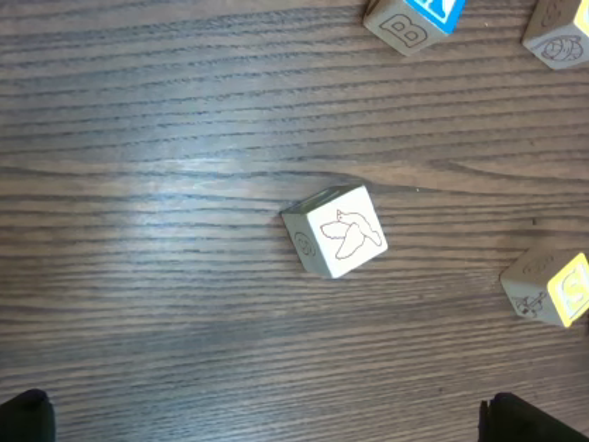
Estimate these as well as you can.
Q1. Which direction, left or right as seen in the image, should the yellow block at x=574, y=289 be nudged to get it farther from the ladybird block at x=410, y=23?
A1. right

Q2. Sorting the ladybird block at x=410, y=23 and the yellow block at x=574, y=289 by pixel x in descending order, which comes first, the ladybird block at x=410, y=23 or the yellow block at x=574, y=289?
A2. the yellow block

